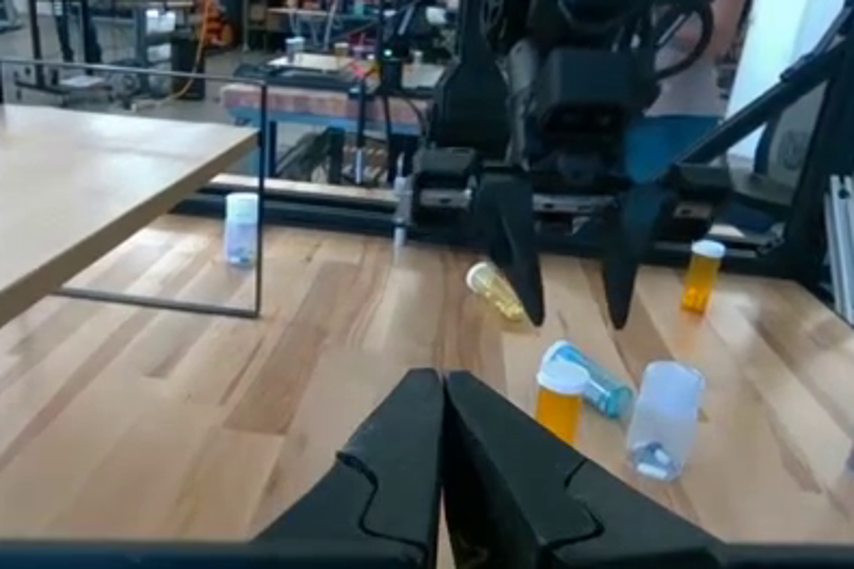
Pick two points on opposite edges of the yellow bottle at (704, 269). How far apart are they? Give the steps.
Physical span ≈ 6.2 cm
Edges: (696, 309), (710, 242)
Apparent span = sqrt((710 - 696)^2 + (309 - 242)^2) = 68 px
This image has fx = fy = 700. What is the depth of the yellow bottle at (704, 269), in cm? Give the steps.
Depth = focal length * physical span / apparent span = 700 * 6.2 / 68 = 63.8 cm
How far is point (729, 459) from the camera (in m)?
0.42
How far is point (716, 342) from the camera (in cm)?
57.2
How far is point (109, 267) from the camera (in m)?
0.62
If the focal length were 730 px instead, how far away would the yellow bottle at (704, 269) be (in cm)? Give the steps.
Depth = focal length * physical span / apparent span = 730 * 6.2 / 68 = 66.6 cm
